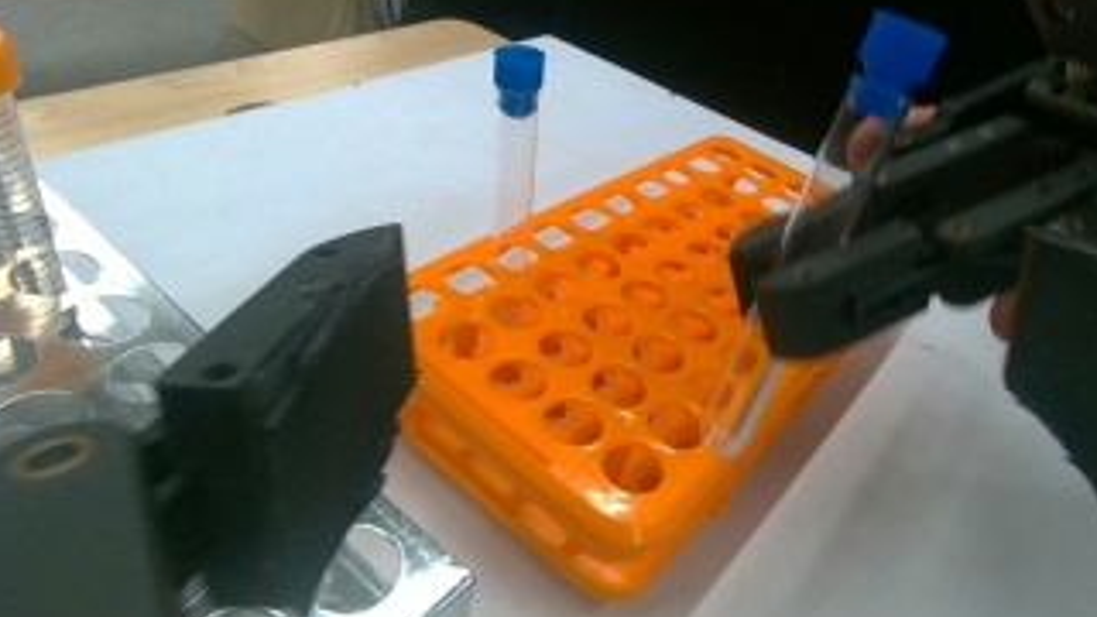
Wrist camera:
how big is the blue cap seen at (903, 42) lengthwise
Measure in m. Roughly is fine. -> 0.02m
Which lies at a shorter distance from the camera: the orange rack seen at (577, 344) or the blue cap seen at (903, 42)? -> the blue cap
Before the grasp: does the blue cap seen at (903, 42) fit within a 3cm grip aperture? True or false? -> true
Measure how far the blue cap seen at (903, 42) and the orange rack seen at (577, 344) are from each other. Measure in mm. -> 141mm
